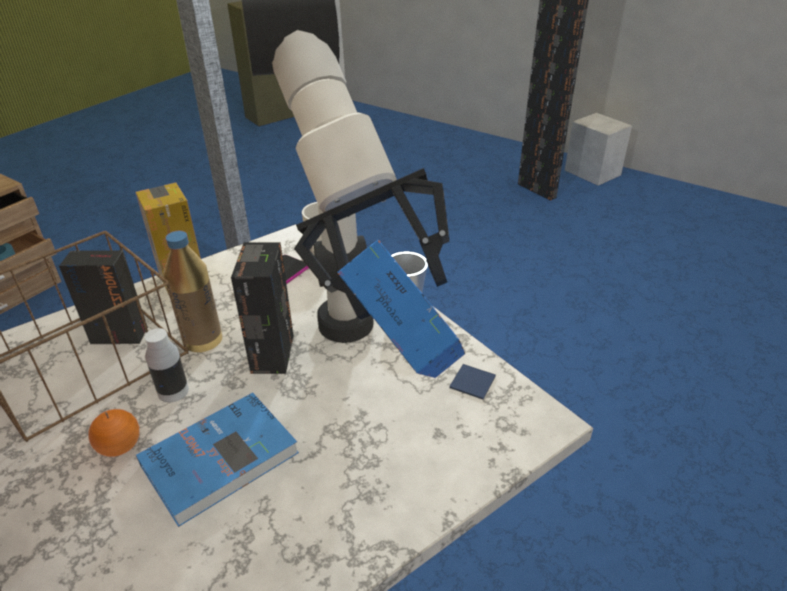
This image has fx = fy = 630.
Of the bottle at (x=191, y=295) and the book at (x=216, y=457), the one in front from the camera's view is the book.
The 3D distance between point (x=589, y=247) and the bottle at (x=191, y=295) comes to 207.9 centimetres.
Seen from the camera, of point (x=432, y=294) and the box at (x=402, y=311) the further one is point (x=432, y=294).
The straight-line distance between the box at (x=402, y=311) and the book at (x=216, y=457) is 51.0 centimetres.
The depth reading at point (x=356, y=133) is 51.5 centimetres.
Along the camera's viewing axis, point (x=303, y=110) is 53.3 centimetres out.
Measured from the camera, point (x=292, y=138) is 363.0 centimetres away.
